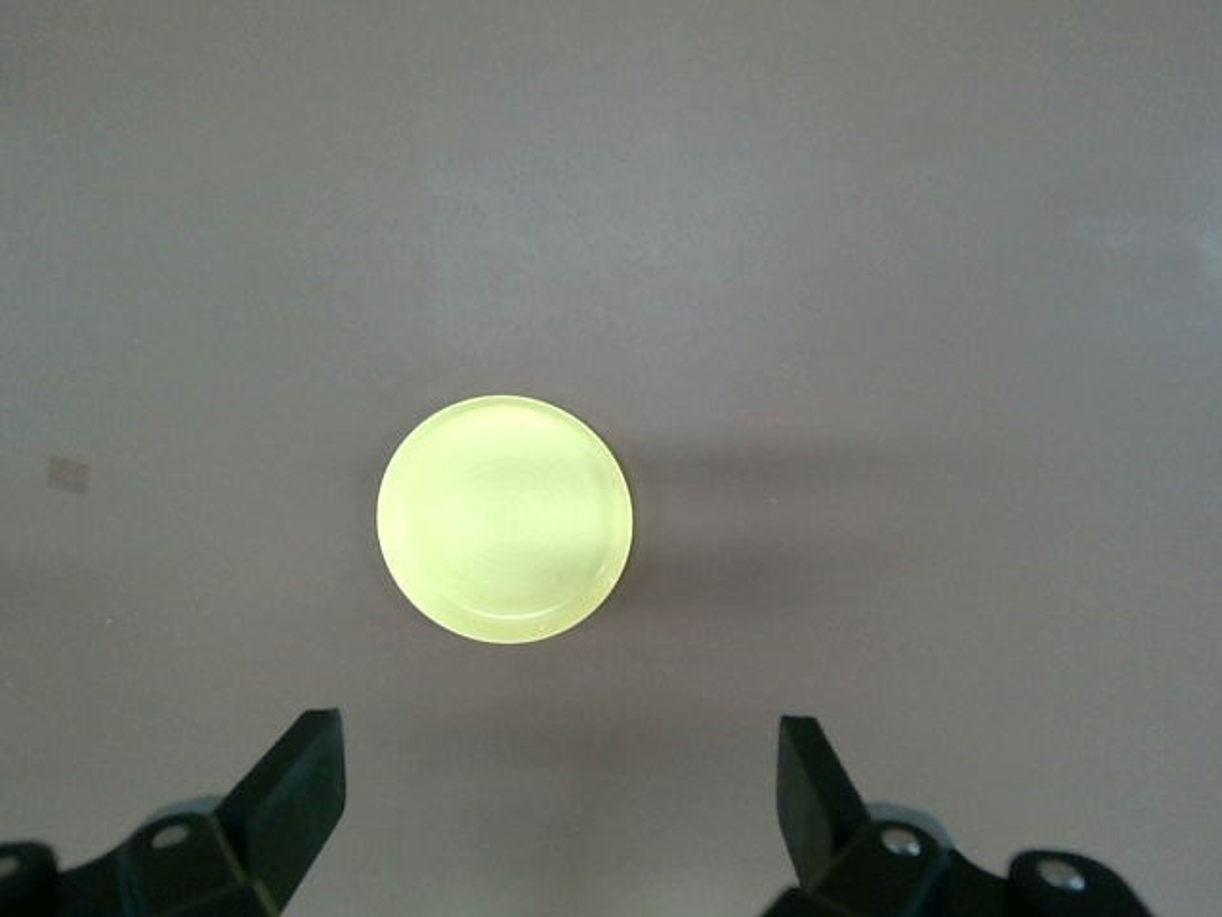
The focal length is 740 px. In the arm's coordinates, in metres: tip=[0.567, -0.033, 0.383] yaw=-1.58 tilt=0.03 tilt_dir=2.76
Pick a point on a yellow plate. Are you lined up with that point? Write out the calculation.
Yellow plate: at (503, 497)
Going straight down, the gripper lands at: (601, 469)
Gap right in the picture ≈ -0.074 m
Gap up in the picture ≈ -0.022 m
Picture right, in the arm's axes = (cos(yaw), sin(yaw)) = (cos(-1.58), sin(-1.58)) = (-0.009, -1.000)
Picture up, in the arm's axes = (-sin(yaw), cos(yaw)) = (1.000, -0.009)
Move = gap right · picture right + gap up · picture up = -0.074 · (-0.009, -1.000) + (-0.022) · (1.000, -0.009) = (-0.021, 0.074) m
Target = tip + move = (0.567, -0.033) + (-0.021, 0.074) = (0.546, 0.041) m
Length of the move = √((-0.021)² + 0.074²) = 0.077 m
Lined up (within 0.02 m)? 0.077 ≥ 0.02, so no
